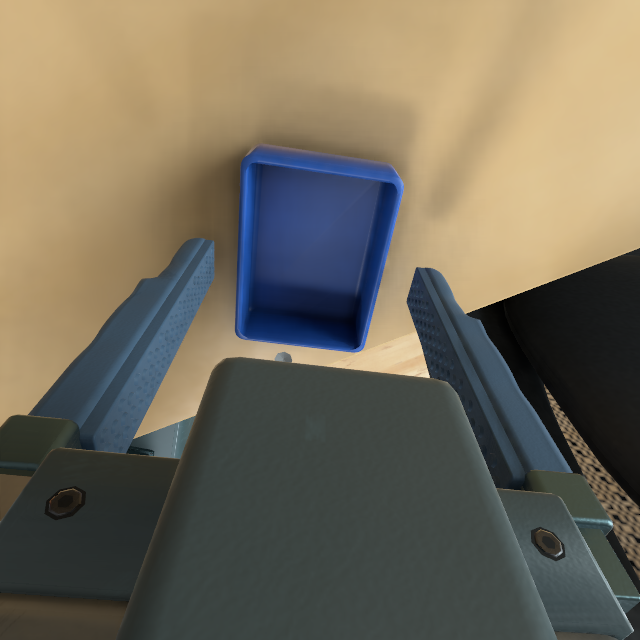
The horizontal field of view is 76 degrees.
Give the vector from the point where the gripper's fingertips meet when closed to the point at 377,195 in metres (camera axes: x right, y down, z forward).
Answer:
(0.028, -0.035, 0.011)

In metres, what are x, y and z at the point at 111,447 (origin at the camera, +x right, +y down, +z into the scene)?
(-0.042, 0.026, 0.083)

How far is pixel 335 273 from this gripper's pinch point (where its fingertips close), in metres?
0.03

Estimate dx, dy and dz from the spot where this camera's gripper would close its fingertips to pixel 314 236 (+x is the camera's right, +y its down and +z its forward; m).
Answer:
(0.000, -0.019, 0.021)

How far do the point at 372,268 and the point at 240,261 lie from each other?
5.8 centimetres

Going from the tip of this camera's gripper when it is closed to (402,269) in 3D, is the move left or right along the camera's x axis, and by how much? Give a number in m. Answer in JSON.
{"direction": "right", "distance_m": 0.043}

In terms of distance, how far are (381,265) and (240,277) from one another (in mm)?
60

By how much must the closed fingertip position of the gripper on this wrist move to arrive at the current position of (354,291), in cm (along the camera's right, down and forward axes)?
(2.0, 0.5, 3.7)

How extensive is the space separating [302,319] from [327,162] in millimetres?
82

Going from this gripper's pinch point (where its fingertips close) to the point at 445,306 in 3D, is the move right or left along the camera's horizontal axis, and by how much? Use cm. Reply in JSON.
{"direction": "right", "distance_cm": 4.5}

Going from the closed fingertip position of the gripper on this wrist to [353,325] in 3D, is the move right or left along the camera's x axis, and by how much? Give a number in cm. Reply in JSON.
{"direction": "right", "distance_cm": 2.0}

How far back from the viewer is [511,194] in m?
0.18

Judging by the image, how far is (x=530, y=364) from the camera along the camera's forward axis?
290 mm

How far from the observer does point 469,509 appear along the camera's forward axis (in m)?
0.04

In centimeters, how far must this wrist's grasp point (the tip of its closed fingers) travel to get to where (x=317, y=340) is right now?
4.1

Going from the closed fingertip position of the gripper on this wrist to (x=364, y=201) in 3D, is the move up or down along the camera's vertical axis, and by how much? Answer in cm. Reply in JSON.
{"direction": "up", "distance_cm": 3.3}

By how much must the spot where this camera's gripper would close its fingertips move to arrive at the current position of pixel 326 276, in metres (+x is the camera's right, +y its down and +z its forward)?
(0.006, -0.002, 0.032)

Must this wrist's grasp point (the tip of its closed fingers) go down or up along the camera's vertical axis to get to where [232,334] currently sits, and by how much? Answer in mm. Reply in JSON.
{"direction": "down", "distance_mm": 28}

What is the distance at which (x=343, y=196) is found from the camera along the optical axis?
0.18 metres

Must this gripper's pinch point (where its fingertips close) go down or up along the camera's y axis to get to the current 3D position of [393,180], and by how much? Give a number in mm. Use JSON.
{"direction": "up", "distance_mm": 33}
